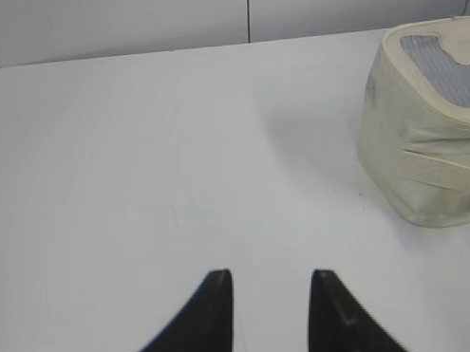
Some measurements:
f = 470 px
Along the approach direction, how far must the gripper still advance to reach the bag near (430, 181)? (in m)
0.299
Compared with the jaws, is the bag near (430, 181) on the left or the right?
right
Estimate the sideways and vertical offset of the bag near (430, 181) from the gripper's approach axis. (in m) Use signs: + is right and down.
0.151, 0.084
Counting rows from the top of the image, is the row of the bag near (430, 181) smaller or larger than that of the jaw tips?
smaller
